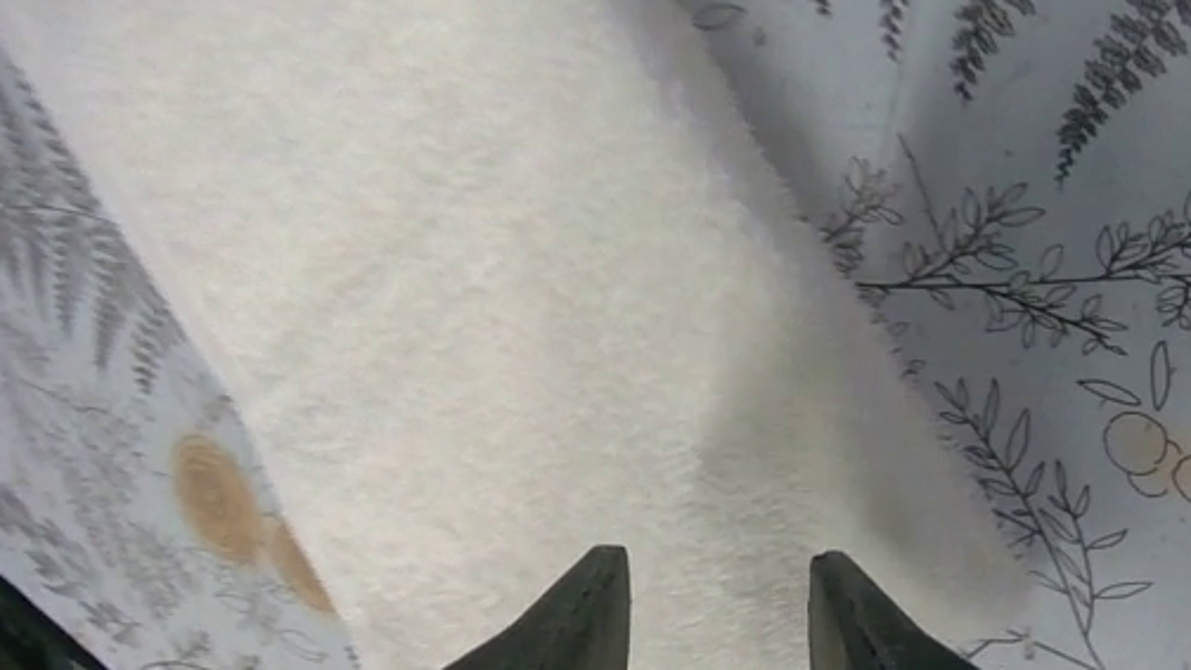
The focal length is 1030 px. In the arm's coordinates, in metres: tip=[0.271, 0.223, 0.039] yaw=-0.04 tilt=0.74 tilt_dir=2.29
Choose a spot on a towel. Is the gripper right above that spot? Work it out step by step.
Towel: pixel (368, 65)
Going straight down, the gripper lands at: (827, 482)
Error right in the image ~ -0.093 m
Error up in the image ~ 0.067 m
Image right, in the arm's axes = (cos(yaw), sin(yaw)) = (cos(-0.04), sin(-0.04)) = (0.999, -0.040)
Image up, in the arm's axes = (-sin(yaw), cos(yaw)) = (0.040, 0.999)
Move = error right * image right + error up * image up = -0.093 * (0.999, -0.040) + 0.067 * (0.040, 0.999) = (-0.090, 0.071) m
New position = tip + move = (0.271, 0.223) + (-0.090, 0.071) = (0.181, 0.294) m
Length of the move = sqrt((-0.090)**2 + 0.071**2) = 0.115 m
Lined up (within 0.02 m)? 0.115 >= 0.02, so no
